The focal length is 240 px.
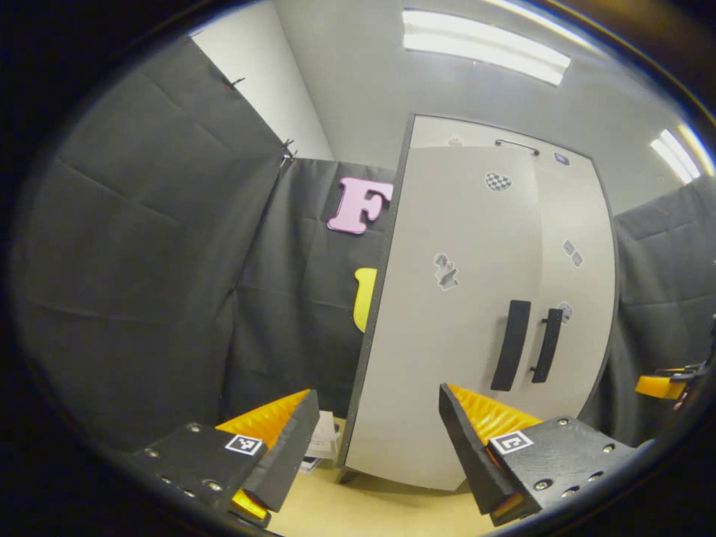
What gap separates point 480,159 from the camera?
52.6 centimetres

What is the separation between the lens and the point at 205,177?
3.477ft

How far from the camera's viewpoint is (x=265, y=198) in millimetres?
1649

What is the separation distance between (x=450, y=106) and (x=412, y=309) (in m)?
3.10

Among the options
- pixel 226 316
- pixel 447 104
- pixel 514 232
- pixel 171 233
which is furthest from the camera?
pixel 447 104

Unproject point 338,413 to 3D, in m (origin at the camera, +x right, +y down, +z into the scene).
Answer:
(-0.144, 1.063, 1.274)

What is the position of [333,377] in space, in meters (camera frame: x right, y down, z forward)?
(-0.164, 0.767, 1.330)

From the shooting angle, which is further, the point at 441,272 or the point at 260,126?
the point at 260,126

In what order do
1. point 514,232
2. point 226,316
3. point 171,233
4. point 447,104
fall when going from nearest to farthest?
point 514,232 → point 171,233 → point 226,316 → point 447,104

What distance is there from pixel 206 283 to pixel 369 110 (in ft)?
10.46

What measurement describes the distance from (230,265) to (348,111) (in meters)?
3.00

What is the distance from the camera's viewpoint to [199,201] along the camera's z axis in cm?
106.0

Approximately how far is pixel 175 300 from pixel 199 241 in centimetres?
39.4

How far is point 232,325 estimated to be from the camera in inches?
54.27

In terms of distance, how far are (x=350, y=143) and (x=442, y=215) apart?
3.72 metres

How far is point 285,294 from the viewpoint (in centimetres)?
144.5

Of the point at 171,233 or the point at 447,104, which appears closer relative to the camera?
the point at 171,233

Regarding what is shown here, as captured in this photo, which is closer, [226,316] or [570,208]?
[570,208]

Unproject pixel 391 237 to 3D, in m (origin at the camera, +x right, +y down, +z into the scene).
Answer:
(0.090, -0.094, 0.622)

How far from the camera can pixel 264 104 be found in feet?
5.63

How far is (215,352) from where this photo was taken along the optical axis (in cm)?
119.3

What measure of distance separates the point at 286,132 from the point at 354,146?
1616mm

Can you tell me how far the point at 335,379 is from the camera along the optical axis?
1328 millimetres
